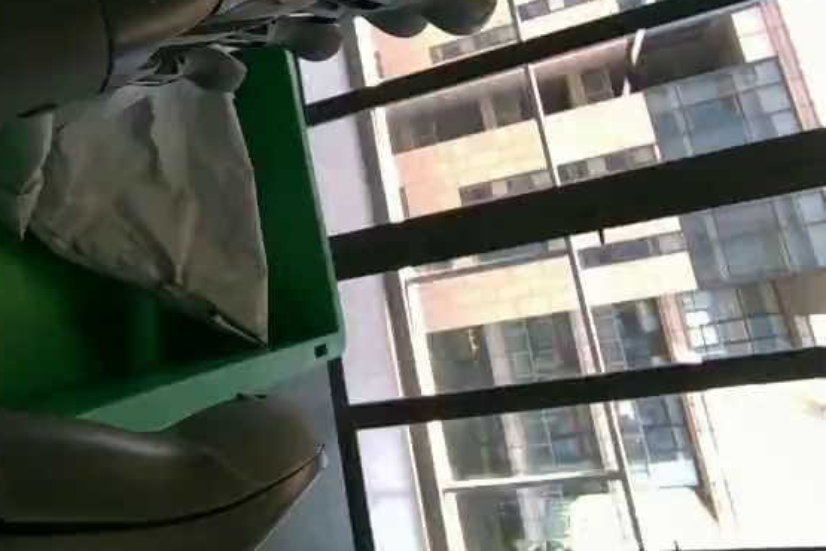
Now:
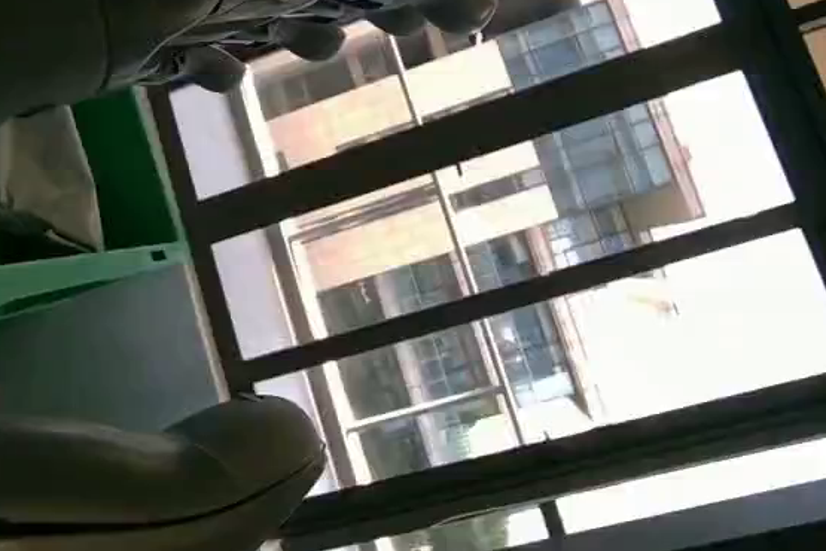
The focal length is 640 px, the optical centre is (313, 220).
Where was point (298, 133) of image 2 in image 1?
[422, 170]
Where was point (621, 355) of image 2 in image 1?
[760, 451]
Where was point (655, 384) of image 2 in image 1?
[800, 491]
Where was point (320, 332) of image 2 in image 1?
[427, 387]
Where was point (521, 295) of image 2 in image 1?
[648, 369]
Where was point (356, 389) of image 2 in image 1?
[455, 442]
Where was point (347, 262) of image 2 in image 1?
[459, 307]
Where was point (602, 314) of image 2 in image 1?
[739, 403]
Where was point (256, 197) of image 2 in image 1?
[379, 237]
